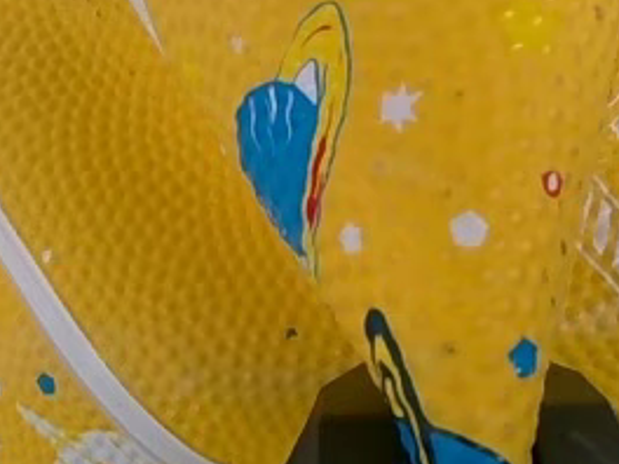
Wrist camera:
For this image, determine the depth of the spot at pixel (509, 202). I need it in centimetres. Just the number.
6.5
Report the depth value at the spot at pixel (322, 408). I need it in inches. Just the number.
2.9
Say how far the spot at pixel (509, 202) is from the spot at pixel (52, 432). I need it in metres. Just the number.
0.073
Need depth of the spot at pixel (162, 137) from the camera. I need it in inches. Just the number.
4.1
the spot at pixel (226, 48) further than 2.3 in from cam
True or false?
True
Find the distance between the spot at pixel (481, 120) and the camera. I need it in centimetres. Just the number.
6.5
